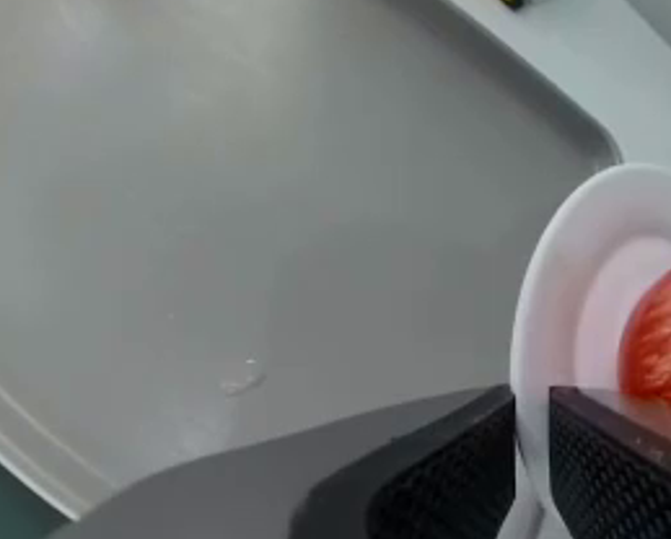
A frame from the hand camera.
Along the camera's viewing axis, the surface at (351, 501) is 6.9 cm out.
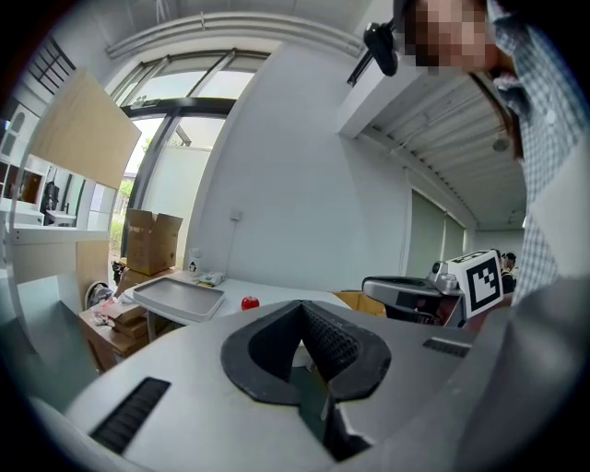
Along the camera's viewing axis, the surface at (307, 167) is 122.6 cm out.
